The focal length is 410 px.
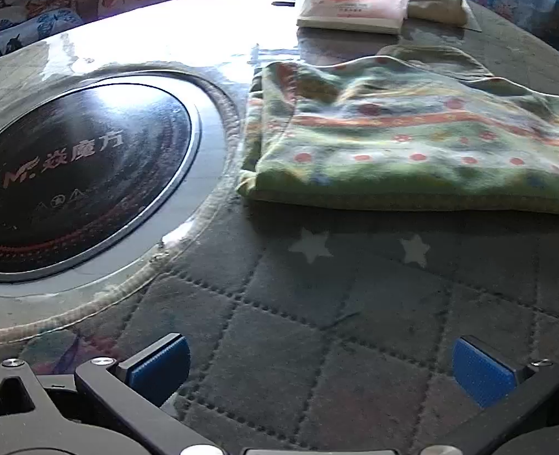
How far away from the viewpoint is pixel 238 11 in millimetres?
485

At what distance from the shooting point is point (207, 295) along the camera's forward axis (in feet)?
0.685

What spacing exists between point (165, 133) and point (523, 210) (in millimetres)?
268

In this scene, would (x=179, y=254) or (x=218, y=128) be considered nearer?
(x=179, y=254)

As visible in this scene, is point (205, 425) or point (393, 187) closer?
point (205, 425)

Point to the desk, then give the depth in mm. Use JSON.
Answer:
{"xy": [320, 292], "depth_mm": 208}

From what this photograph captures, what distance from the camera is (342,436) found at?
0.522 ft

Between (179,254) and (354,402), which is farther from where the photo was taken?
(179,254)

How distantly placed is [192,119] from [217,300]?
172 millimetres

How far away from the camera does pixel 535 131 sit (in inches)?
10.79

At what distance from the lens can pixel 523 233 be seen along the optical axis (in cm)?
22.8

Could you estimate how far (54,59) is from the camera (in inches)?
17.14

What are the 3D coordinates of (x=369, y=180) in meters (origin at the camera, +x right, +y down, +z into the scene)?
(0.051, -0.027, 0.228)

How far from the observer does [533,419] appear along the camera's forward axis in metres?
0.065

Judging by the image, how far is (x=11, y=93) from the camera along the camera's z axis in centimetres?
38.9

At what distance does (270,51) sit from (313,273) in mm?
271

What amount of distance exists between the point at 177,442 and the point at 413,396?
0.447 ft

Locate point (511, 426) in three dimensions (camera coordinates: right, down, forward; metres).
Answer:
(0.043, 0.038, 0.061)
